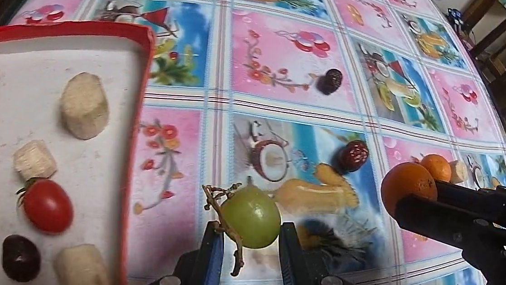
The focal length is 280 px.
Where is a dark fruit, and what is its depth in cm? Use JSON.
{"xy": [356, 152], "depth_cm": 20.8}
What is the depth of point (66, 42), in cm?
18.9
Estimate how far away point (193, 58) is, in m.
0.228
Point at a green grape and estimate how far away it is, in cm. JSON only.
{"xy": [250, 212], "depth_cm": 11.6}
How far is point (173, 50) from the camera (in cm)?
22.7
